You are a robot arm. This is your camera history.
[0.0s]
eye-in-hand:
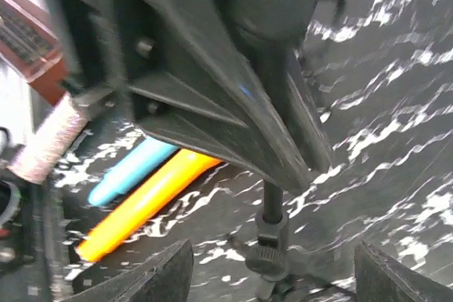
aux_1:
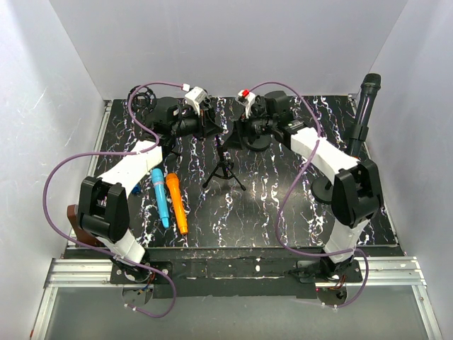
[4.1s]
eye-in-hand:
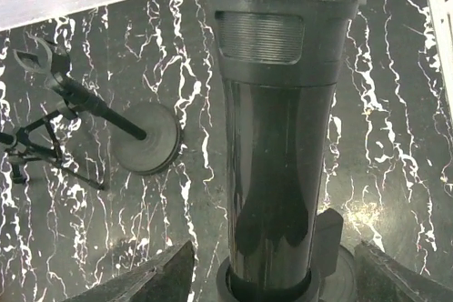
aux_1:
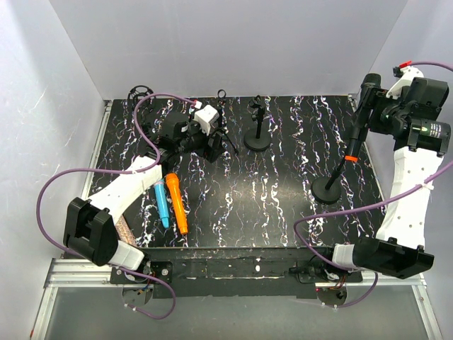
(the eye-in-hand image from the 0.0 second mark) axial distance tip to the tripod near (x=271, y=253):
2 cm
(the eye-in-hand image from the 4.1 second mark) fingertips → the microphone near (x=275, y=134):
6 cm
